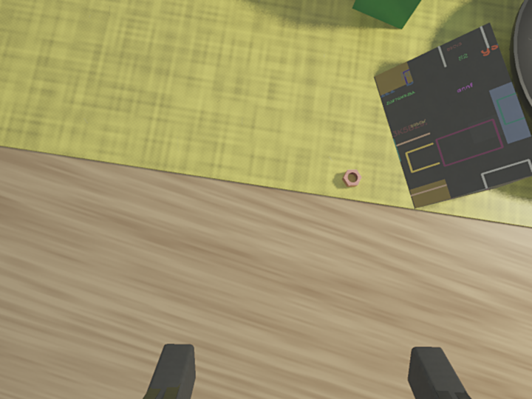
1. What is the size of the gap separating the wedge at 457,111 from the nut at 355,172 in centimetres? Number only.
2.8
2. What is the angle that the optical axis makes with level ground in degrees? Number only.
79
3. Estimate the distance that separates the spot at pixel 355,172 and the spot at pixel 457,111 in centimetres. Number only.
6.8
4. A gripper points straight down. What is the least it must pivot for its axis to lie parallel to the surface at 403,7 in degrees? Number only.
0
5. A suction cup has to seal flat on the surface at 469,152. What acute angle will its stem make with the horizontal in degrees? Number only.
52
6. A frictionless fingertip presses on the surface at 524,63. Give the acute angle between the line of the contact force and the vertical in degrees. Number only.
32
